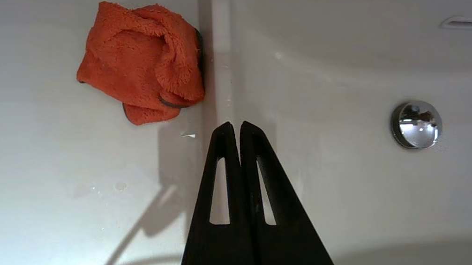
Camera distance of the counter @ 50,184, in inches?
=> 11.3 in.
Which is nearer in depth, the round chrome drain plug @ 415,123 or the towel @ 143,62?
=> The towel.
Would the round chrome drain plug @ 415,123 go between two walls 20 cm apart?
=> Yes.
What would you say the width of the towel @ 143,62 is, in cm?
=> 11.3 cm.
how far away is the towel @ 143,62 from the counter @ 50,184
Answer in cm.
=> 14.5 cm.
